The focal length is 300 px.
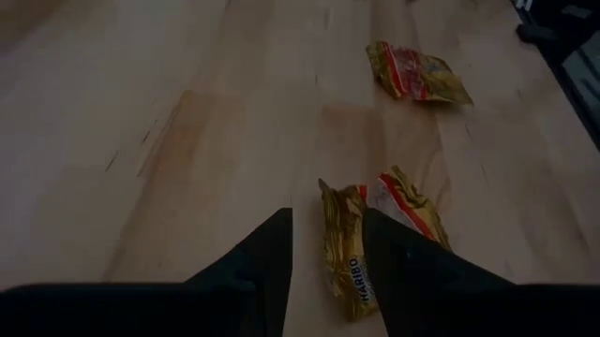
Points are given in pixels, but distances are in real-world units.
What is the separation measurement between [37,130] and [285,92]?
15.1 centimetres

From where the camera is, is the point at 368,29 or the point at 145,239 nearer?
the point at 145,239

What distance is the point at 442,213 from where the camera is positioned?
0.630 ft

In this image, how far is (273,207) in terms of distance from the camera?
171 millimetres

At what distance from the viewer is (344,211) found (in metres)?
0.162

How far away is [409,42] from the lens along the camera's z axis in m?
0.300

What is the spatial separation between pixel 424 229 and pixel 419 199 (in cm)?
1.9

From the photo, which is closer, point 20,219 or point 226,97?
point 20,219

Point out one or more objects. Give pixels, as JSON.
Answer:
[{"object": "gold-and-red candy packet", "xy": [361, 247]}]

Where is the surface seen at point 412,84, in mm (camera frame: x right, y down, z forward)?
(90, -71, 247)

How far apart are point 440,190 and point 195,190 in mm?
155

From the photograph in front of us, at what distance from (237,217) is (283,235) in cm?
8.8

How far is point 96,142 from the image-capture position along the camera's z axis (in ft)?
0.563

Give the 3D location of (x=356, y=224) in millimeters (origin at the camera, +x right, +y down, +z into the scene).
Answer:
(29, 28, 159)

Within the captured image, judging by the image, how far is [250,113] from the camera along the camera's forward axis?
0.207 metres

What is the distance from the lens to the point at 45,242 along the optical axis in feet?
0.455

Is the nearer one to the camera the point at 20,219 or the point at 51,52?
the point at 20,219

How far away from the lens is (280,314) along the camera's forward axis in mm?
83
